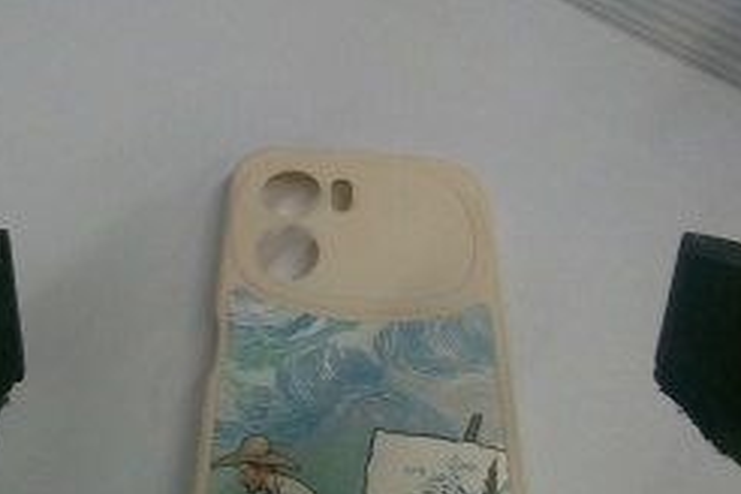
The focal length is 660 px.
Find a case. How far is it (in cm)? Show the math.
Pixel: (359, 378)
Opposite edges: (215, 359), (507, 359)
Apparent span = 507 - 215 = 292 px
Actual span ≈ 8.4 cm
Distance from the camera = focal length × actual span / apparent span = 660 × 8.4 / 292 = 19.0 cm
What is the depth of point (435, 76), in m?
0.254
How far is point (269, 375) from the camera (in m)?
0.179
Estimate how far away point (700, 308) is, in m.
0.077
